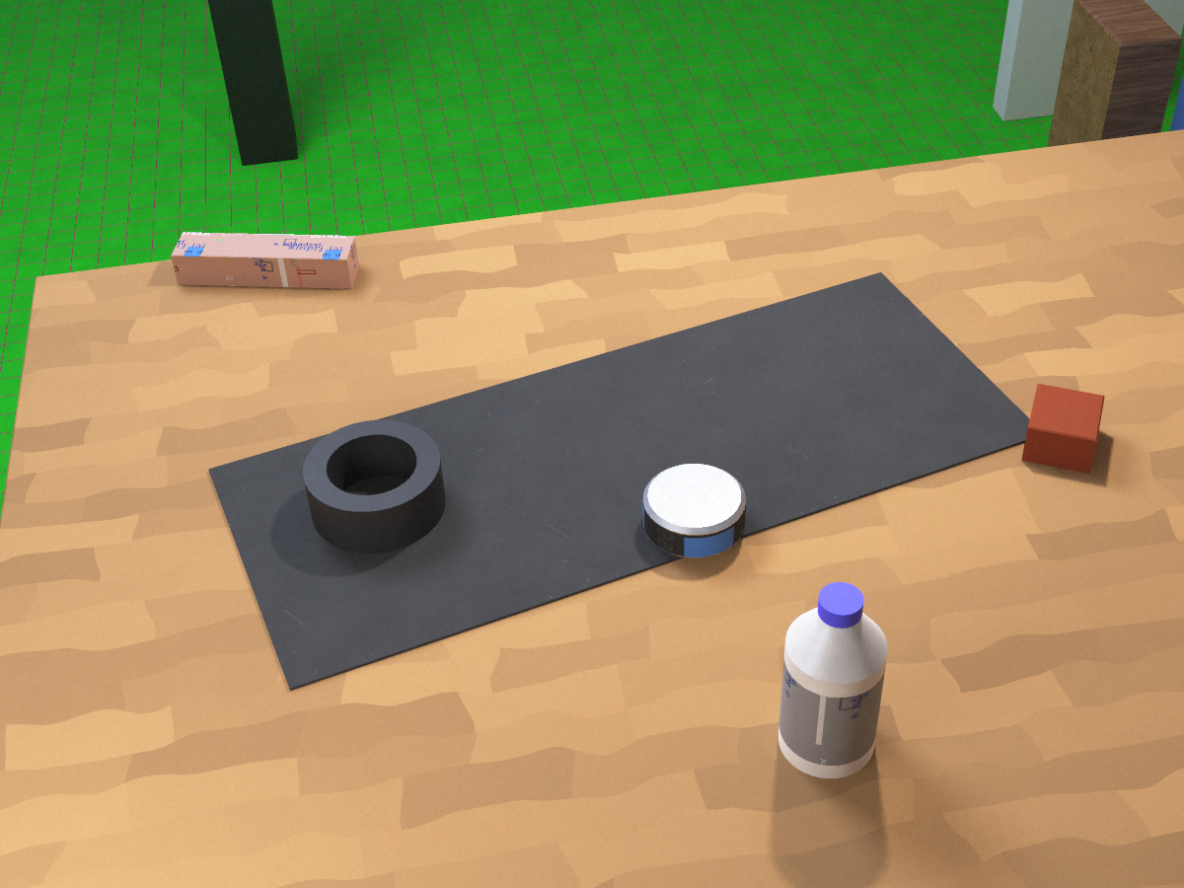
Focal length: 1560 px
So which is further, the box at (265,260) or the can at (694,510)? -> the box
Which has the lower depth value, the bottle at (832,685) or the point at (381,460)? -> the bottle at (832,685)
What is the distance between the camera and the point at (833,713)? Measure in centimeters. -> ~107 cm
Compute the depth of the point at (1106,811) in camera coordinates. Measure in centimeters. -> ~108 cm
